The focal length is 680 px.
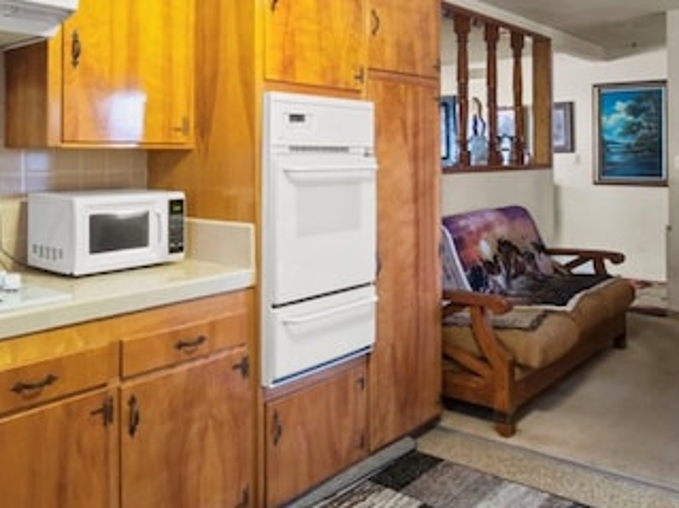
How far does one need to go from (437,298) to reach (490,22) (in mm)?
2574

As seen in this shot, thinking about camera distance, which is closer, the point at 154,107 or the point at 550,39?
the point at 154,107

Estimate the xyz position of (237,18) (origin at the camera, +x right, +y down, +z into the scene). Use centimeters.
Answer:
(-35, -82, 224)

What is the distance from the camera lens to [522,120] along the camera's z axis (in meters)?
5.51

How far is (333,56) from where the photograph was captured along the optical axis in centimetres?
251

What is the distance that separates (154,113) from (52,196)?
44cm

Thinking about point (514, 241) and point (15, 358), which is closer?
point (15, 358)

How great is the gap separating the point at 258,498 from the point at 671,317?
4144mm

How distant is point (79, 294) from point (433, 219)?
1.74 m

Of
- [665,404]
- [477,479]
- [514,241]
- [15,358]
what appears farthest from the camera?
[514,241]

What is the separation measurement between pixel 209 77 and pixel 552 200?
14.3 ft

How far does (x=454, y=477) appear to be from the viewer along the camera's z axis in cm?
285

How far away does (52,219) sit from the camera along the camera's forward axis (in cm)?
211

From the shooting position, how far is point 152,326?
1.98m

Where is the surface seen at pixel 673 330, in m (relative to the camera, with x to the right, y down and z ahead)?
(2.38, 0.52, 5.09)

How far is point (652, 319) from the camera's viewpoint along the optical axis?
5.41 m

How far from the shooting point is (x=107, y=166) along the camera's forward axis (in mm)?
2508

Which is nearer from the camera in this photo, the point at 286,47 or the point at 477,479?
the point at 286,47

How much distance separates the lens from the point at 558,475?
9.47 feet

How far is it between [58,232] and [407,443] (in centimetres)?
177

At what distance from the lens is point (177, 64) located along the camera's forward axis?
7.63 ft

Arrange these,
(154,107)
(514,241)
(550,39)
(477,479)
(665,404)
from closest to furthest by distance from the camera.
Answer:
(154,107)
(477,479)
(665,404)
(514,241)
(550,39)

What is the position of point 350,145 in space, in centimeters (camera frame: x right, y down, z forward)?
(4, -42, 256)
